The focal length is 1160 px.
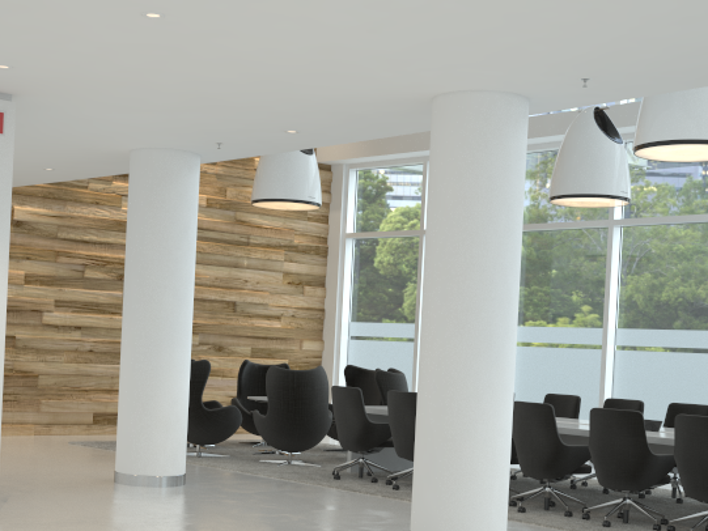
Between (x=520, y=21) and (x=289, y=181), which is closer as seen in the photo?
(x=520, y=21)

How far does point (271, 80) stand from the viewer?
25.6 ft

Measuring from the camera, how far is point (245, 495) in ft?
33.5

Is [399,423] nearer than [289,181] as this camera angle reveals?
Yes

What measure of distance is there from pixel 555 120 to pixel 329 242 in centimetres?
453

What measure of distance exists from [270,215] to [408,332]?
278 cm

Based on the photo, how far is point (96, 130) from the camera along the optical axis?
985 centimetres

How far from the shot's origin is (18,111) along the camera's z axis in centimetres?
919

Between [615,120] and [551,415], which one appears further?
[615,120]

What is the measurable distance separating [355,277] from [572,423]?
7.46 metres

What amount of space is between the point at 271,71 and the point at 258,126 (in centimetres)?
188

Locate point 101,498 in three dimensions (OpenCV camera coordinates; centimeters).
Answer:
(-210, 194, 943)

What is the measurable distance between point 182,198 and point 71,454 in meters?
3.93

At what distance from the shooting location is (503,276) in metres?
7.83

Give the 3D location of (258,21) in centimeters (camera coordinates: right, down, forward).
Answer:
(-52, -132, 643)

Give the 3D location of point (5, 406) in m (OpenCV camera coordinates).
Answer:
(-4.57, 1.84, 14.89)

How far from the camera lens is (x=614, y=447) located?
31.2ft

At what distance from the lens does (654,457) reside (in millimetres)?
9379

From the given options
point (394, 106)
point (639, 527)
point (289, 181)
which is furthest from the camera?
point (289, 181)

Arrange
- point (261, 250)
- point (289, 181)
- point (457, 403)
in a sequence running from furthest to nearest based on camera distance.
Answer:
point (261, 250) > point (289, 181) > point (457, 403)

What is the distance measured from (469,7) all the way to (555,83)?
1707 mm

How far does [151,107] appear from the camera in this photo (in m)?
8.84

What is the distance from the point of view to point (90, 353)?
15.8m
